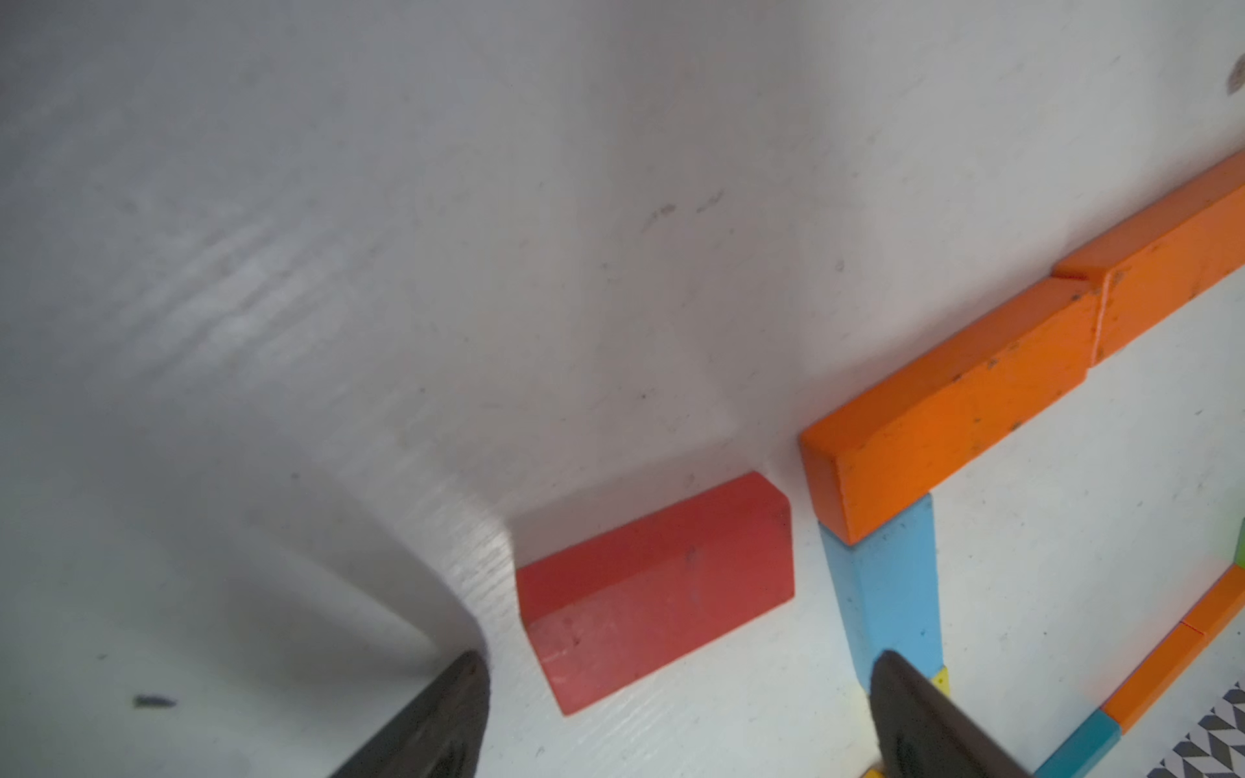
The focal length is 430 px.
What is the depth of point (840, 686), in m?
0.164
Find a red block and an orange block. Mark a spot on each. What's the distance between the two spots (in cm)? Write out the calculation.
Red block: at (654, 587), depth ≈ 9.3 cm
Orange block: at (879, 452), depth ≈ 10.5 cm
Difference in the image plane ≈ 6.0 cm
Depth difference = 10.5 - 9.3 = 1.2 cm
Straight-line distance = √(difference in the image plane² + depth difference²) = √(6.0² + 1.2²) = 6.1 cm
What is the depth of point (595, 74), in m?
0.066
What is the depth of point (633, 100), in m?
0.069
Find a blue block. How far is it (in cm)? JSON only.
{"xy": [884, 571], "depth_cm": 12.5}
